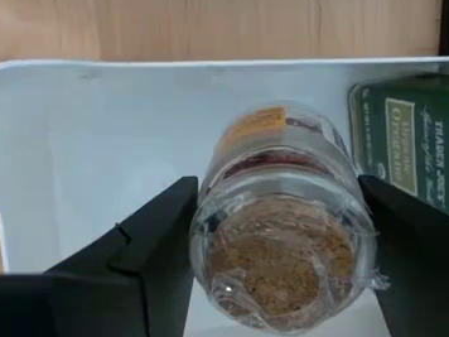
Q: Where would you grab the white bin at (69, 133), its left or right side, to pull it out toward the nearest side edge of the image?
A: left
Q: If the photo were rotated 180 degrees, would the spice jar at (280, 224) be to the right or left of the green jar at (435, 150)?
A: right
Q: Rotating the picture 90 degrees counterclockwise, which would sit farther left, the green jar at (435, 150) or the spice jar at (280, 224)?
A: the green jar
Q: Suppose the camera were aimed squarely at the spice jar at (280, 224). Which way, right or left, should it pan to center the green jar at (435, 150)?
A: right
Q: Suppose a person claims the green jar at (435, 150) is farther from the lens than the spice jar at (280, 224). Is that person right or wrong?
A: right
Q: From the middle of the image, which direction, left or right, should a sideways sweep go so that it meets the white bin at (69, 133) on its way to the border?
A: left
